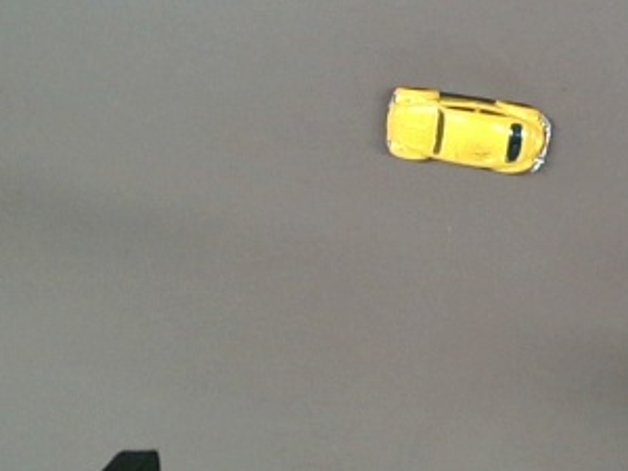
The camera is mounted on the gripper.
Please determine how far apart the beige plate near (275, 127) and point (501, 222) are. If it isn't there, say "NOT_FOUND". NOT_FOUND
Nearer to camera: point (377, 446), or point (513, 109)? Going with point (513, 109).
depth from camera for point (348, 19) Estimated at 54.5cm.
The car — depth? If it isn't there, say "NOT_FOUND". The depth is 50.9cm.
